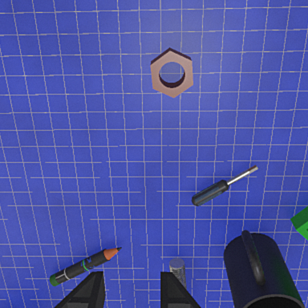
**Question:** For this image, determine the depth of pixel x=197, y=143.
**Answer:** ~37.8 cm

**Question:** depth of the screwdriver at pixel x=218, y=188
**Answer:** ~38.7 cm

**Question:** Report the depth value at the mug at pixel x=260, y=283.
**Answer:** ~35.4 cm

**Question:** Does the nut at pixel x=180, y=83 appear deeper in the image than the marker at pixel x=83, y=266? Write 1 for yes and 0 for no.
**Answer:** 0

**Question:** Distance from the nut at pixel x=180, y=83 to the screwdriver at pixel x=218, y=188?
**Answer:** ~12.6 cm

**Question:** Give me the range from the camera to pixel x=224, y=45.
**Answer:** ~33.4 cm

